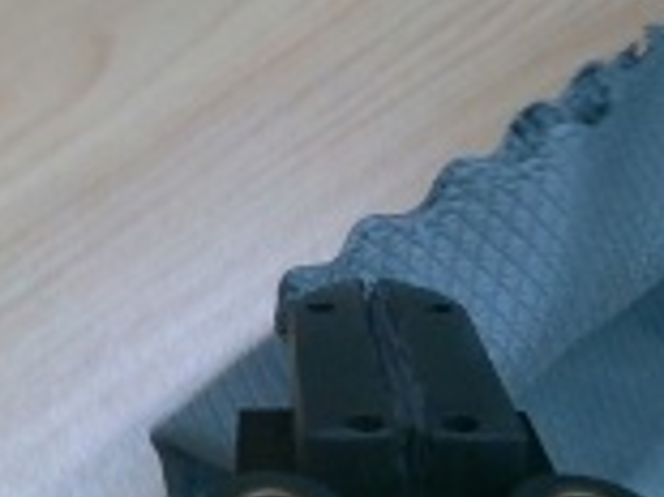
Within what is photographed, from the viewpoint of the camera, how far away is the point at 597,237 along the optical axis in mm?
140

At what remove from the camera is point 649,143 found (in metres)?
0.149

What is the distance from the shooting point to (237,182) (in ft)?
0.654

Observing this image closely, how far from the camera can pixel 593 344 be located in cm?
18.4

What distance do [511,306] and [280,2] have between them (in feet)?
0.460

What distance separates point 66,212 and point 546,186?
3.92 inches

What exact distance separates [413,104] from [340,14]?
3.5 cm

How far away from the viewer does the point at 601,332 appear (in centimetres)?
18.6

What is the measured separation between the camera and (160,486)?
15.4 centimetres

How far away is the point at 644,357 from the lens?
184 millimetres

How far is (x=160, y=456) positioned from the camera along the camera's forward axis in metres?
0.153

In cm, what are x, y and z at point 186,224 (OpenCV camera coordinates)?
(-3.0, -0.5, 19.0)

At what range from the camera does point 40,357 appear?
6.52 inches

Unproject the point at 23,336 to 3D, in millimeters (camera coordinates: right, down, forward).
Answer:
(-57, 16, 167)

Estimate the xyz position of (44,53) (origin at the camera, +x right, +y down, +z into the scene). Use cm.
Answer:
(-6.6, -4.5, 21.4)

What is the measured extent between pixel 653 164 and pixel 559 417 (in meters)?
0.050
